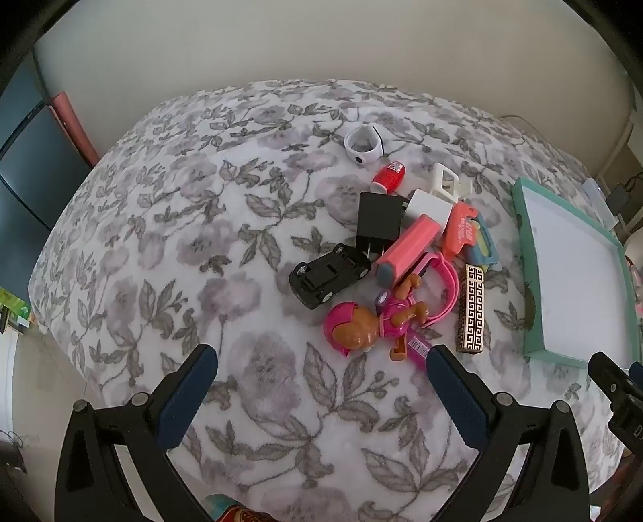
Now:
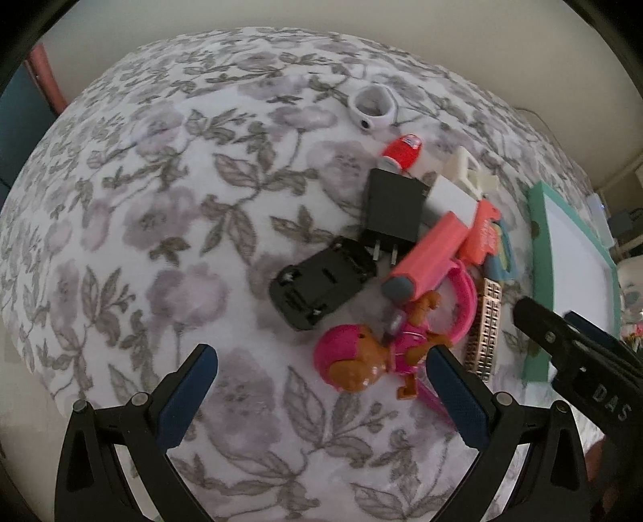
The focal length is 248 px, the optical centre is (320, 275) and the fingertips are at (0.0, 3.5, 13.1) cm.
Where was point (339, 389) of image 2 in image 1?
[346, 357]
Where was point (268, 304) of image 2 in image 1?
[291, 297]
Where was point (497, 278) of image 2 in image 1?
[478, 263]
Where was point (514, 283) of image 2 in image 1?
[501, 269]
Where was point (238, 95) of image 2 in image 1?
[258, 147]
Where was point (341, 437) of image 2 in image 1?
[351, 401]
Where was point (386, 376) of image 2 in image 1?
[379, 341]
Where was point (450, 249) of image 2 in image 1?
[423, 241]
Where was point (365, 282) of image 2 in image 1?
[361, 274]
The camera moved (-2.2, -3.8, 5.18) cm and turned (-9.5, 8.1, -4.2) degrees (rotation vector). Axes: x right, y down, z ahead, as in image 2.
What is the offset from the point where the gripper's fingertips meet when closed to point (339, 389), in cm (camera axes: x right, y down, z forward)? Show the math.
In image 1: (346, 357)
Lens distortion: small
Without the rotation = (346, 357) rotated by (9.5, -8.1, 4.2) degrees = (306, 313)
Parallax in y = 313 − 389 = -76 px
Pixels from centre = 313 − 275 = 38 px
Depth = (focal length × move down − pixels from centre × move ahead) ÷ parallax = (248 × (-3.8) − 38 × 5.18) ÷ (-76) = (-942.4 − 196.84) ÷ (-76) = -1139.24 ÷ (-76) = 15.0 cm
Right of the camera ≈ 1.2 cm
Down from the camera ≈ 7.4 cm
From the fingertips = (right, down, depth) − fingertips = (1.2, 7.4, 15.0) − (0.0, 3.5, 13.1) = (1.2, 3.9, 1.9) cm
Between the fingers? no
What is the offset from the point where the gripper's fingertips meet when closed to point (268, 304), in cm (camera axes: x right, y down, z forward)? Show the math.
In image 1: (291, 297)
Lens distortion: small
Without the rotation = (291, 297) rotated by (9.5, -8.1, 4.2) degrees = (255, 252)
Parallax in y = 252 − 304 = -52 px
Pixels from centre = 252 − 275 = -23 px
Depth = (focal length × move down − pixels from centre × move ahead) ÷ parallax = (248 × (-3.8) − (-23) × 5.18) ÷ (-52) = (-942.4 − (-119.14)) ÷ (-52) = -823.26 ÷ (-52) = 15.8 cm
Right of the camera = (x − centre x) × depth ÷ focal length = (268 − 320) × 15.8 ÷ 248 = -3.3 cm
Down from the camera = (y − centre y) × depth ÷ focal length = (304 − 275) × 15.8 ÷ 248 = 1.8 cm
From the fingertips = (right, down, depth) − fingertips = (-3.3, 1.8, 15.8) − (0.0, 3.5, 13.1) = (-3.3, -1.7, 2.7) cm
Between the fingers? no
